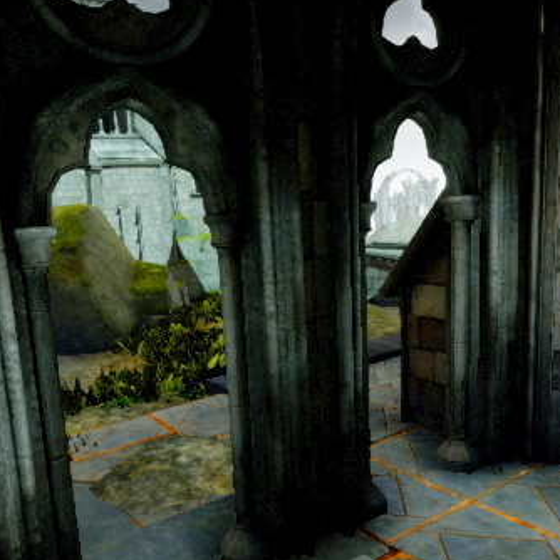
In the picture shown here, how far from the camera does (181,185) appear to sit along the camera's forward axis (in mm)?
32209

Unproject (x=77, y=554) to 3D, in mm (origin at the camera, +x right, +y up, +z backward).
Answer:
(-1072, -1465, -2628)

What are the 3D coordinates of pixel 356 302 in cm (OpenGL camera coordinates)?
(46, -16, -363)

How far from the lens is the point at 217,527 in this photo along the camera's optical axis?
374 centimetres

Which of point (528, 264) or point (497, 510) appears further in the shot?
point (528, 264)

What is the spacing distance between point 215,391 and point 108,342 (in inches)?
196

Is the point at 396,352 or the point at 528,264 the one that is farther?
the point at 396,352

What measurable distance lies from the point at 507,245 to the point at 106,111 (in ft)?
10.9

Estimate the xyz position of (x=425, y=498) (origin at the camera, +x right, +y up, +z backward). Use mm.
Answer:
(1061, -1670, -4228)

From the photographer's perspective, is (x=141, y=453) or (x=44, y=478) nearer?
(x=44, y=478)

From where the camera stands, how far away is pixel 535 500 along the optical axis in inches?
167

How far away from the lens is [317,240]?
3443mm

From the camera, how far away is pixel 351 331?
3.59m

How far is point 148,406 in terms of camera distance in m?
6.52

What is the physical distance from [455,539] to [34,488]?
9.12ft

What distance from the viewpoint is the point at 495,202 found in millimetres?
4522

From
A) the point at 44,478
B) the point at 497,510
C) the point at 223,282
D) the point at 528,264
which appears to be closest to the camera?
the point at 44,478

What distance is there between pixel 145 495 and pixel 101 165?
75.8 feet

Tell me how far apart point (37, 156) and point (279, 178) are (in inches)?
53.0

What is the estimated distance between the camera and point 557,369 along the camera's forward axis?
186 inches

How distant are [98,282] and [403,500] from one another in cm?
957

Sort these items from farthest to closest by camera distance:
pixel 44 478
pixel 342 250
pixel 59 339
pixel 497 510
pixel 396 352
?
pixel 59 339
pixel 396 352
pixel 497 510
pixel 342 250
pixel 44 478

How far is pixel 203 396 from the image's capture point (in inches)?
285
